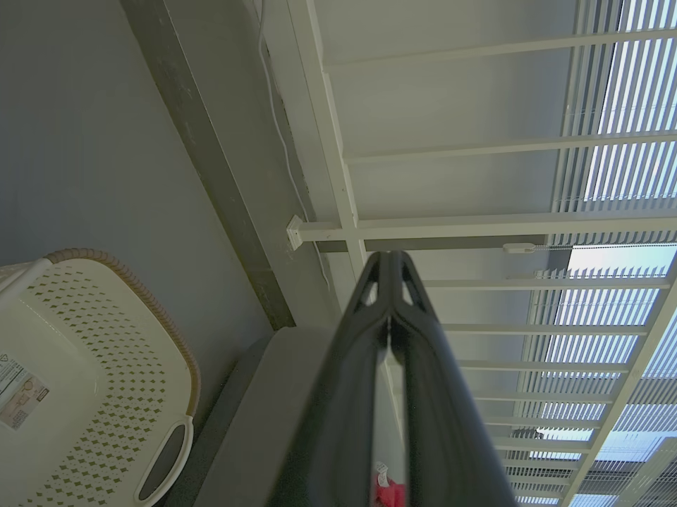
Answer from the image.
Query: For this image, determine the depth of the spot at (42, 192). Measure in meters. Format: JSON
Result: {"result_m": 0.438}
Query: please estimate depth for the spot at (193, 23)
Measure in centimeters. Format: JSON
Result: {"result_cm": 57.4}
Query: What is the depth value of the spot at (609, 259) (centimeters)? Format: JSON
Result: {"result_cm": 88.2}
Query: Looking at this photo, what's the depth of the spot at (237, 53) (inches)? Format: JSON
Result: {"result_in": 27.4}
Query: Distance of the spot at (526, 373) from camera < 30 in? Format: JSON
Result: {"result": false}
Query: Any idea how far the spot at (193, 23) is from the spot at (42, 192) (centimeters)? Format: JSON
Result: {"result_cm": 35.5}
